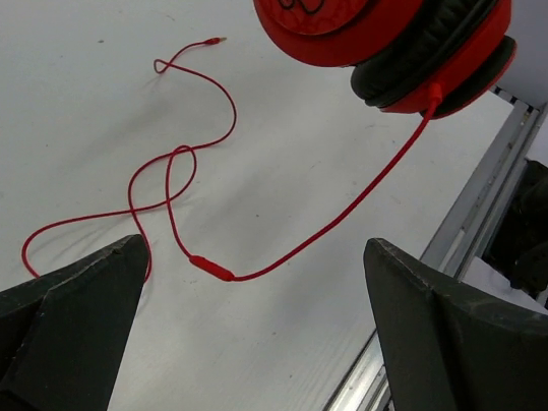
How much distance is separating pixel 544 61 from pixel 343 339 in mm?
573

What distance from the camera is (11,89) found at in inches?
17.46

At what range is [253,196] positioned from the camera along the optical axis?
0.431 meters

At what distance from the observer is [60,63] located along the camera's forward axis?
1.573 ft

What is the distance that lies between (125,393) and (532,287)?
16.57 inches

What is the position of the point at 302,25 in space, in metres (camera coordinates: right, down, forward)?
(0.013, -0.080, 0.177)

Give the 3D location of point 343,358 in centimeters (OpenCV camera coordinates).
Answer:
(6.1, 13.6, 35.6)

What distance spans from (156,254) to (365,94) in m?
0.246

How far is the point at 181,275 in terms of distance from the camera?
367mm

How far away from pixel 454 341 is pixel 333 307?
0.312 meters

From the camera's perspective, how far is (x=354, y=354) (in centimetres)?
36.0

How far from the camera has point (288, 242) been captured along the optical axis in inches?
16.10

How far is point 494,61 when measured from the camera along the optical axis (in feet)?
0.630

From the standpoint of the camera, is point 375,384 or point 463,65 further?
point 375,384

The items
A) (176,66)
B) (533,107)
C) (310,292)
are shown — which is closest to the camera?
(310,292)

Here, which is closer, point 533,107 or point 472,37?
point 472,37

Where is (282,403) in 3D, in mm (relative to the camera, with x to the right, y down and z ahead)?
(7, 161, 326)

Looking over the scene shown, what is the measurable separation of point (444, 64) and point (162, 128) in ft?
1.127

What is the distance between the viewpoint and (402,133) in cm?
53.6

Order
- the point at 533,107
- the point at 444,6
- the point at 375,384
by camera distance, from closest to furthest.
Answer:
the point at 444,6, the point at 375,384, the point at 533,107

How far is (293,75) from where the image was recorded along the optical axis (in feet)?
1.823

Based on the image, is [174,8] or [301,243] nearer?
[301,243]

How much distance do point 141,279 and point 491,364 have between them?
0.388ft
